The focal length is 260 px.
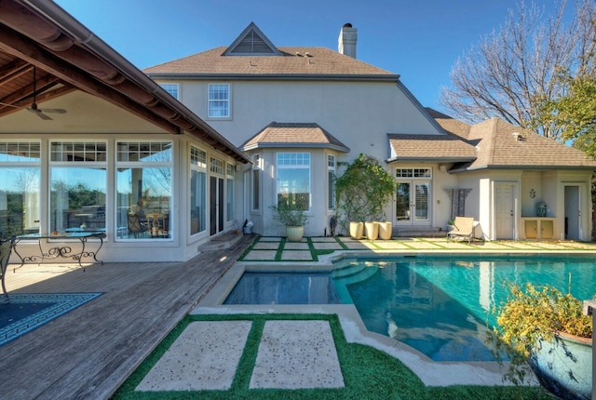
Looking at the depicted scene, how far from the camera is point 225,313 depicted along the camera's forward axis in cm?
399

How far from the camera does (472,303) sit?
5250 mm

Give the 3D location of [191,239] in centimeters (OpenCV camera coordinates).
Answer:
(-293, 109, 715)

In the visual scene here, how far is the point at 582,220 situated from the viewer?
1085cm

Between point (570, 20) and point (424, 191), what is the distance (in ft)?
46.6

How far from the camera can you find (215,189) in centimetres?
932

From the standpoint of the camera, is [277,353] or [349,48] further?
[349,48]

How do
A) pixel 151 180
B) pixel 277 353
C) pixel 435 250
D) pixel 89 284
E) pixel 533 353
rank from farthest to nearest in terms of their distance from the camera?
pixel 435 250, pixel 151 180, pixel 89 284, pixel 277 353, pixel 533 353

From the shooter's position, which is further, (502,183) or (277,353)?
(502,183)

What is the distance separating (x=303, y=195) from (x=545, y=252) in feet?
27.9

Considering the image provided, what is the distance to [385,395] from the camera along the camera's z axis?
2.31 meters

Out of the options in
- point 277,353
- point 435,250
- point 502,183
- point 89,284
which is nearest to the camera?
point 277,353

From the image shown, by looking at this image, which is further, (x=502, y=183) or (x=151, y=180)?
(x=502, y=183)

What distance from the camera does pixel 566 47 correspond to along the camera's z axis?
51.0 feet

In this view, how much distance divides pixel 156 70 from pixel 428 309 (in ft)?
47.5

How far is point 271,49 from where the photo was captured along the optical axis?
14070 millimetres

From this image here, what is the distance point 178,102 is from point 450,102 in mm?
22039

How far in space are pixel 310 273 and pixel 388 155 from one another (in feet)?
26.1

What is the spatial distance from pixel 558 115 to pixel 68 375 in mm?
15194

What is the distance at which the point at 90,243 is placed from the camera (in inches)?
262

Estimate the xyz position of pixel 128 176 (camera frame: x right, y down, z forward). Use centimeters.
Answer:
(-437, -61, 674)

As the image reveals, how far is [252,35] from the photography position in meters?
14.0

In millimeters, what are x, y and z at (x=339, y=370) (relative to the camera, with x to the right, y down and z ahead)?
(423, 1745, 2660)
